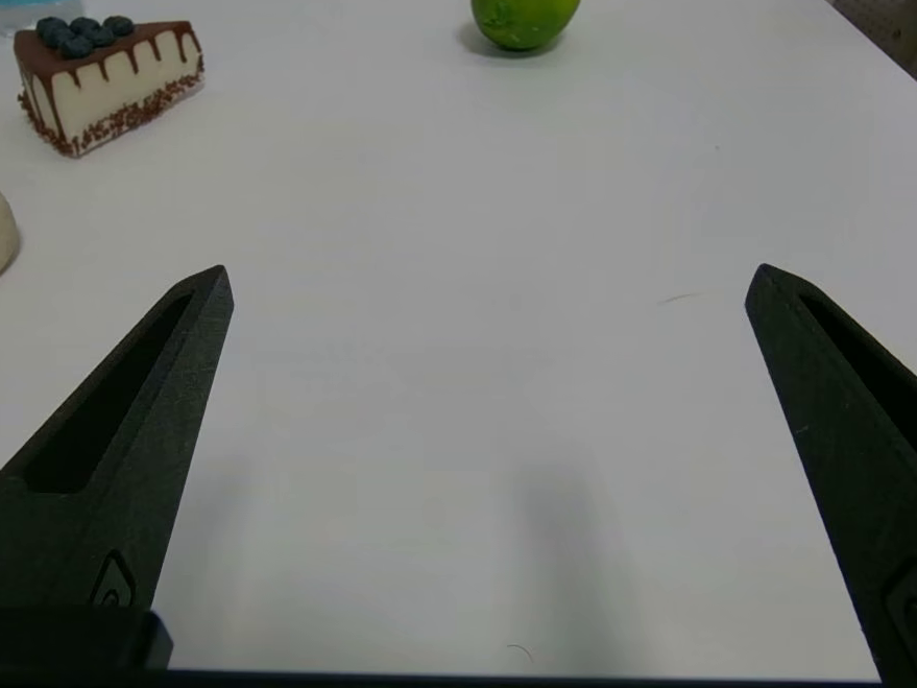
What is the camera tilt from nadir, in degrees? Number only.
44
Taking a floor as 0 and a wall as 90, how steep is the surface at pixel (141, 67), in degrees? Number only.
87
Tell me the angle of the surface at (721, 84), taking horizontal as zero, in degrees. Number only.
0
